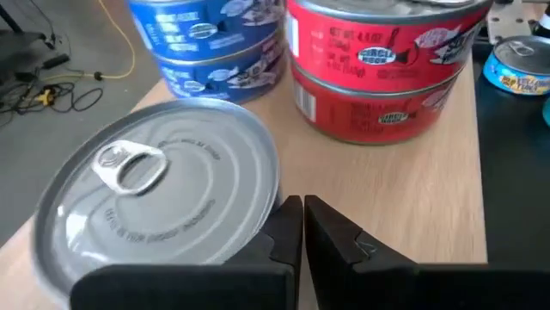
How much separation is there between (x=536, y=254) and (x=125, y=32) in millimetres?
2933

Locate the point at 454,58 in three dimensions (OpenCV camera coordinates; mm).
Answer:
(67, -38, 104)

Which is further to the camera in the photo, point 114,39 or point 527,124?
point 114,39

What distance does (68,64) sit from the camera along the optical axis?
86.71 inches

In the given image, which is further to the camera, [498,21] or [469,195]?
[498,21]

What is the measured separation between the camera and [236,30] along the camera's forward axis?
0.439 feet

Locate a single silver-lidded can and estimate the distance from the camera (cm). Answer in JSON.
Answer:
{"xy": [155, 207], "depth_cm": 10.6}

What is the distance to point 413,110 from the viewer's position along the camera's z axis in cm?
11.9

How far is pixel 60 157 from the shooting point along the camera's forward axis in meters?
1.585

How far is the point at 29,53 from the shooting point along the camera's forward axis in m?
2.360

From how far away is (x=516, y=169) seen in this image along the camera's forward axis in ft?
0.908

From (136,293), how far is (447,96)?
5.53 inches

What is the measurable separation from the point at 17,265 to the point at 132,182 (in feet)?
0.213

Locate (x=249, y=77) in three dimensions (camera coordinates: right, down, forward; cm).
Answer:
(-1.6, -4.5, 15.6)

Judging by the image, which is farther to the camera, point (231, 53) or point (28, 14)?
point (28, 14)

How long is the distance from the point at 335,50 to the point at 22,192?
1.939m

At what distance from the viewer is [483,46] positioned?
1.269ft

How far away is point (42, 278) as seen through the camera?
96mm
